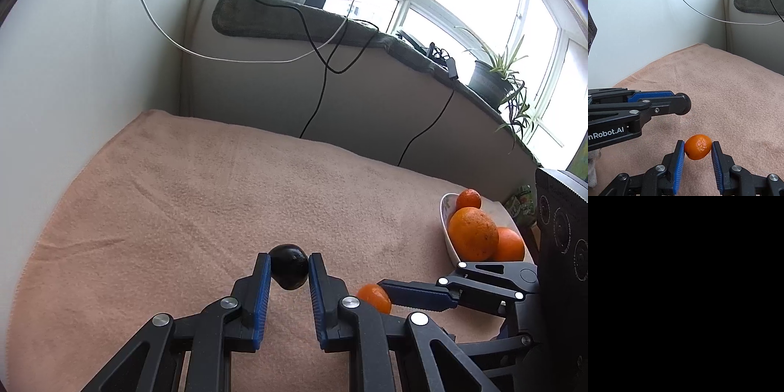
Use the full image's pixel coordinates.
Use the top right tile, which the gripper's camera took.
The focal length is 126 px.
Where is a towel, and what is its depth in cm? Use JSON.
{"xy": [736, 106], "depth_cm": 18.2}
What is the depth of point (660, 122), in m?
0.183
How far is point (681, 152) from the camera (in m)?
0.100
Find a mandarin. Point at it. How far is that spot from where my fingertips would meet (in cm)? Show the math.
Where the fingertips would meet: pixel (697, 147), depth ≈ 12.9 cm
Mandarin: pixel (698, 147), depth ≈ 11.3 cm
Forward = object depth - fingertip depth = 11.3 - 12.9 = -1.6 cm
Right of the fingertips ≈ 0.0 cm
Down from the fingertips ≈ -0.4 cm
Total distance = √(forward² + right² + down²) = √((-1.6)² + 0.0² + (-0.4)²) = 1.6 cm
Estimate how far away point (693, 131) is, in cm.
16.8
